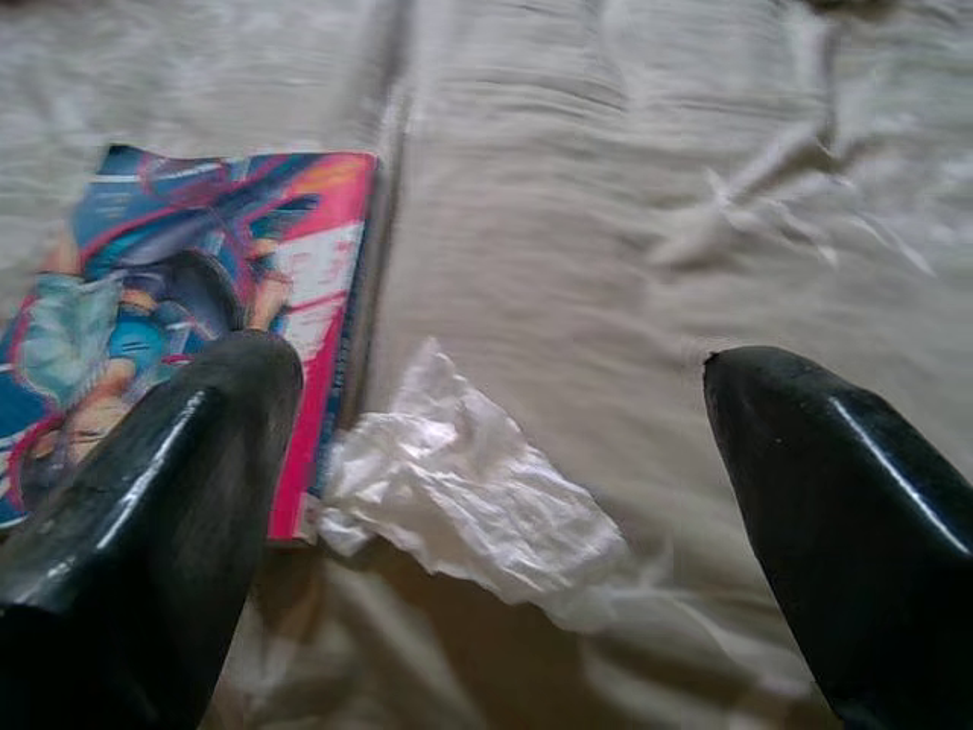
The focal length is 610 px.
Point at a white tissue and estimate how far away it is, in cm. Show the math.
Position in the image: (441, 475)
Edge pixels: (361, 422), (545, 603)
Apparent size = sqrt((545 - 361)**2 + (603 - 422)**2) = 258 px
Actual size ~ 10.2 cm
Distance from the camera = focal length * actual size / apparent size = 610 * 10.2 / 258 = 24.1 cm
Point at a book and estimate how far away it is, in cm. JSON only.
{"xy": [177, 254], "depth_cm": 29.5}
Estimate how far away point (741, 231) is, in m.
0.341
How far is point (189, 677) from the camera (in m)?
0.065
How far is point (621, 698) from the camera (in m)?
0.228
